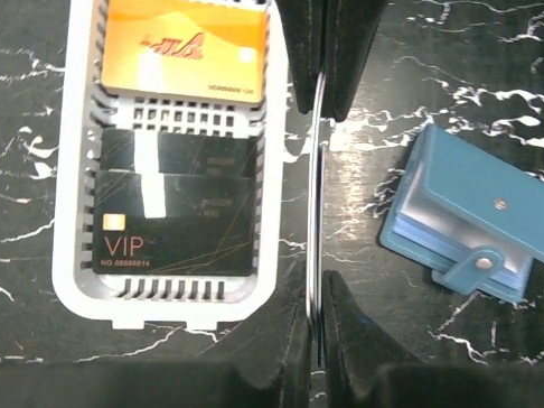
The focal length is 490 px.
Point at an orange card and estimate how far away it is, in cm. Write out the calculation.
Position in the image: (185, 46)
Edges: (105, 39), (264, 54)
Span in pixels = √((264 − 105)² + (54 − 39)²) = 160 px
Actual span ≈ 8.6 cm
Depth = focal length × actual span / span in pixels = 490 × 8.6 / 160 = 26.3 cm
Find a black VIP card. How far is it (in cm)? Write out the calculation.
Position in the image: (172, 218)
Edges: (172, 274), (175, 174)
Span in pixels = √((175 − 172)² + (274 − 174)²) = 100 px
Actual span ≈ 5.5 cm
Depth = focal length × actual span / span in pixels = 490 × 5.5 / 100 = 26.9 cm
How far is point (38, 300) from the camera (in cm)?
26.3
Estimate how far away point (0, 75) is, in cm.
26.7
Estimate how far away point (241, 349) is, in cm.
8.4
